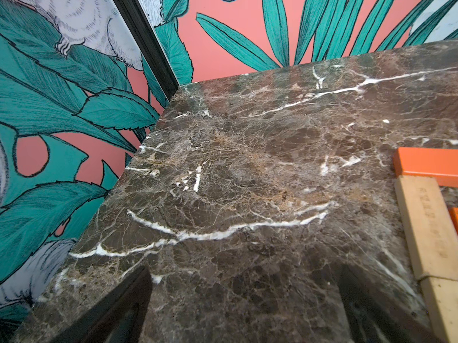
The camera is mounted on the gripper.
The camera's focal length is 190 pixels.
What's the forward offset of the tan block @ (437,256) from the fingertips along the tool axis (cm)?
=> 2.4
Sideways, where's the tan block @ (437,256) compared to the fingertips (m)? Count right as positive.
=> +0.126
